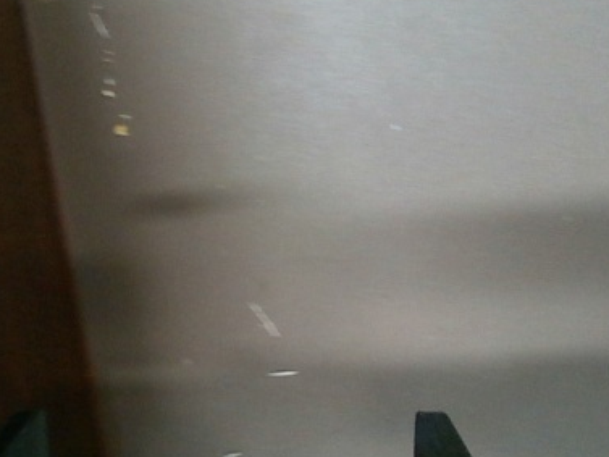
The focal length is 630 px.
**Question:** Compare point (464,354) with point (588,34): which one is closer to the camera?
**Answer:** Point (588,34)

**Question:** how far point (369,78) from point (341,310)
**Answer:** 9.2 cm

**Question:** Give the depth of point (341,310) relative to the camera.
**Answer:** 25.5 cm

